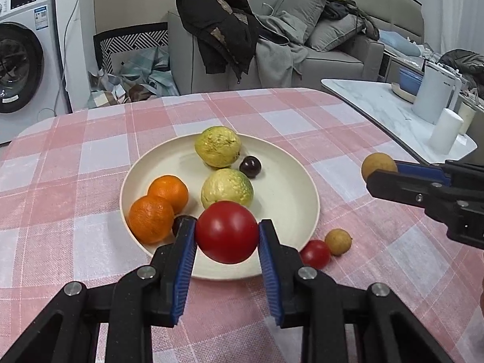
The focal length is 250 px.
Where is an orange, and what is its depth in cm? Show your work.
Location: (169, 187)
Opposite edges: (154, 180), (187, 202)
Apparent span = √((187 - 154)² + (202 - 180)²) = 40 px
Actual span ≈ 4.8 cm
Depth = focal length · actual span / apparent span = 250 · 4.8 / 40 = 30.0 cm
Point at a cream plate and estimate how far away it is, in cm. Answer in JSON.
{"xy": [285, 194], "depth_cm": 33.9}
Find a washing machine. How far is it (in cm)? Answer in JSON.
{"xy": [31, 91], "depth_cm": 114.6}
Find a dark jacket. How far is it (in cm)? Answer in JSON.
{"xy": [214, 10], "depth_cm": 112.3}
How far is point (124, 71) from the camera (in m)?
1.922
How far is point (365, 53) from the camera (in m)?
1.709
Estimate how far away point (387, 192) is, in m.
0.145
